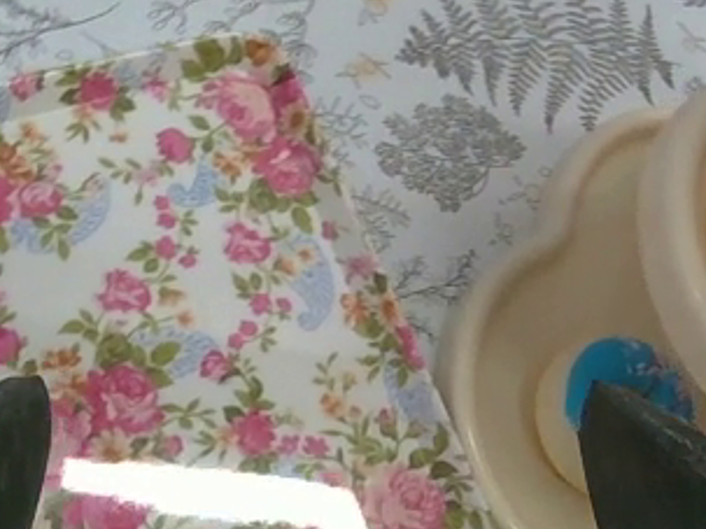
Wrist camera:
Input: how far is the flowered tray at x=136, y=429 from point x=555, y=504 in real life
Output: Just about 17.3cm.
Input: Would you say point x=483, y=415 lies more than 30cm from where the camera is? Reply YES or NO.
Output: YES
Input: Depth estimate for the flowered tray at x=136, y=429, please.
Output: It's 33.1cm away.
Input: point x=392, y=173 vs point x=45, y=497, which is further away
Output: Point x=392, y=173, it's more distant.
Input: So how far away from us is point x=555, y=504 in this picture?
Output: About 37.5cm.
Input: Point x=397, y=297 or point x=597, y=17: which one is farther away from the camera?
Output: Point x=597, y=17, it's more distant.
